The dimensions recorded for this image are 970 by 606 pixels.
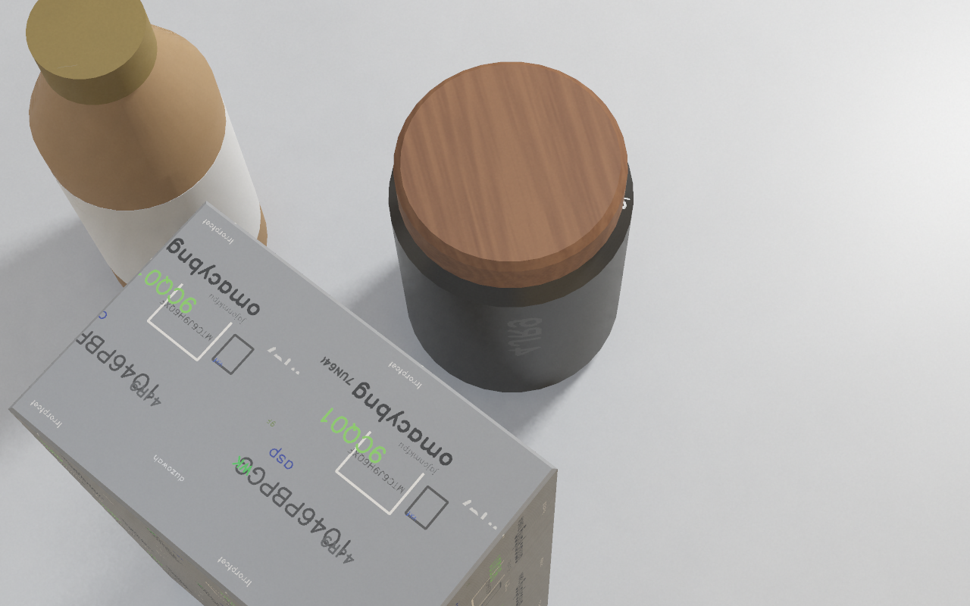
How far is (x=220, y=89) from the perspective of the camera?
0.54m

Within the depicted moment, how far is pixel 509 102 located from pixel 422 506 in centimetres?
14.5

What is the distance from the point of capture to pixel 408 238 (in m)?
0.43

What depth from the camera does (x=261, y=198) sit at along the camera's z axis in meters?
0.52

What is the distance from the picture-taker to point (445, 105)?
42.5 cm

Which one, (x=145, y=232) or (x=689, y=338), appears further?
(x=689, y=338)

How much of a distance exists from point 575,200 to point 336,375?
111mm

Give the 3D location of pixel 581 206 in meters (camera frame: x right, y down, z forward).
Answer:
(0.025, -0.025, 0.413)

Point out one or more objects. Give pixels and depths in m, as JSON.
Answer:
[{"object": "bottle", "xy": [132, 128], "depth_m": 0.413}]

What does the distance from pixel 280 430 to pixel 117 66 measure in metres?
0.12

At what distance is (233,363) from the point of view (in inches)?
12.90

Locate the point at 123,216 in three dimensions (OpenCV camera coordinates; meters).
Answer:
(-0.100, -0.024, 0.440)

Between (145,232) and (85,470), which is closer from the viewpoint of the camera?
(85,470)

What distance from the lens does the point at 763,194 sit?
520 millimetres

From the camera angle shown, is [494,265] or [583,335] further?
[583,335]

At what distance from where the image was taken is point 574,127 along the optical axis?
0.42 m

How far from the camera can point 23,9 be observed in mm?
552

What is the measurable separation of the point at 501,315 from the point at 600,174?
4.7 cm
